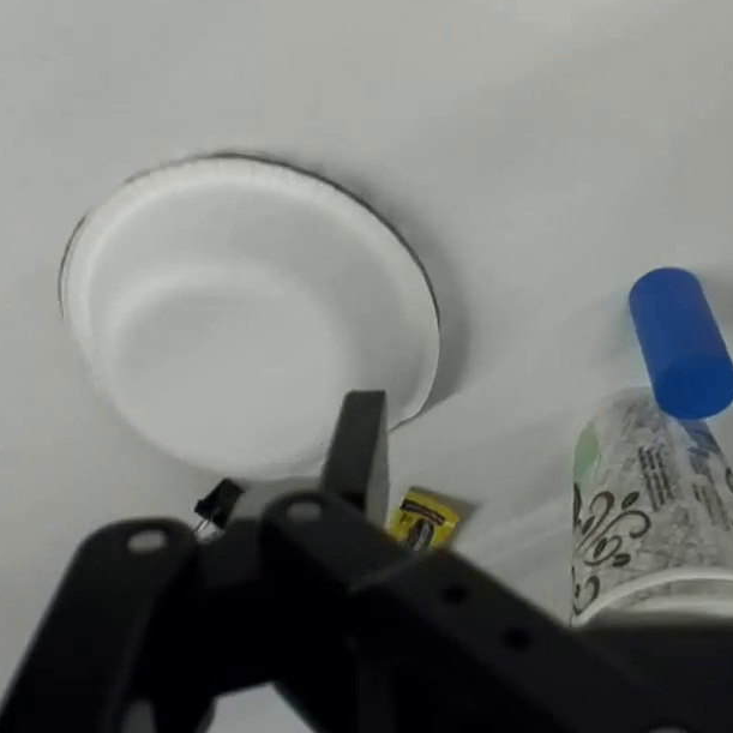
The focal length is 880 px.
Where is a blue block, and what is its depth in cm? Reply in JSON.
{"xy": [683, 343], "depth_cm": 30.6}
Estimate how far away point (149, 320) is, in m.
0.314
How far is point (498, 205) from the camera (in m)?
0.334
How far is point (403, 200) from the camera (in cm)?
33.4
